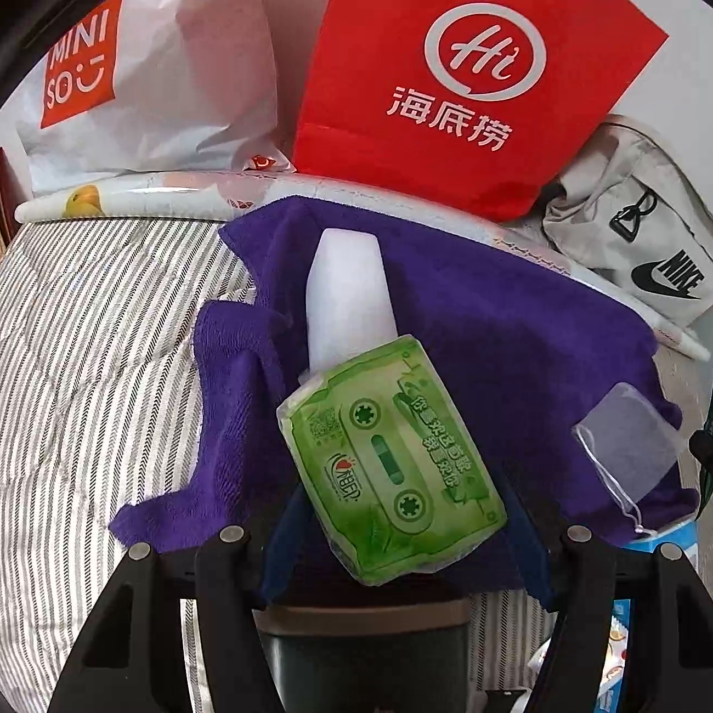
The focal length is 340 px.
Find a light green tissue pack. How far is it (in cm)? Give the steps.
Location: (393, 460)
Edge pixels: (312, 503), (466, 429)
Span in the image = √((466 - 312)² + (503 - 429)²) = 171 px
Real span ≈ 5.4 cm
Depth = focal length · real span / span in the image = 340 · 5.4 / 171 = 10.7 cm
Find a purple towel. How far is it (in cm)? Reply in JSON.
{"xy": [492, 329], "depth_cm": 23.6}
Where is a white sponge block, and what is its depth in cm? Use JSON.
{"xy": [352, 290], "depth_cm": 14.2}
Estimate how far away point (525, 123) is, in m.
0.194
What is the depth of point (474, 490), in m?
0.097
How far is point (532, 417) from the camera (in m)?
0.216
